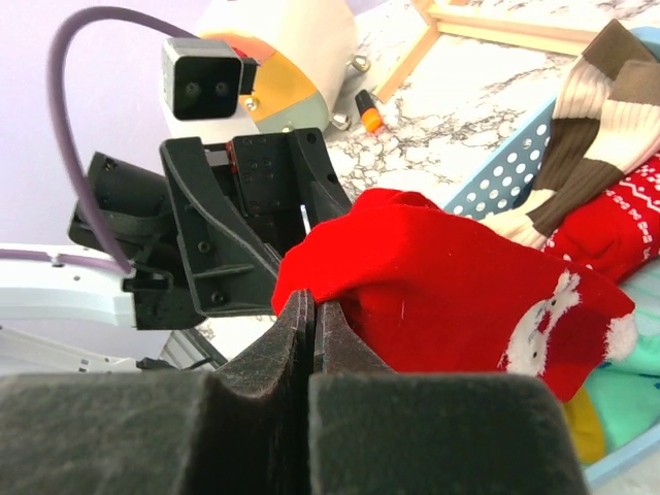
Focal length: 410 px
**whether the point at (219, 101) is farther from the viewer than the point at (330, 78)
a) No
b) Yes**
a

**Give the depth of the point at (244, 414) relative to the camera.
a) 2.5cm
b) 4.3cm**
b

**Find the depth of the point at (50, 415).
a) 1.1cm
b) 1.8cm
c) 3.1cm**
c

**Based on this photo, what's the distance between the point at (330, 78) and the point at (606, 441)?
a) 161.5cm
b) 55.0cm
c) 94.2cm
d) 276.9cm**
b

**Report the depth value at the point at (606, 441).
a) 51.1cm
b) 102.9cm
c) 207.5cm
d) 25.3cm**
d

**How far does the point at (623, 72) lie from the point of view of this shot?
a) 5.9cm
b) 27.9cm
c) 60.5cm
d) 12.8cm**
b

**Distance of the point at (219, 101) relative to the point at (244, 414)?
a) 24.5cm
b) 41.6cm**
a

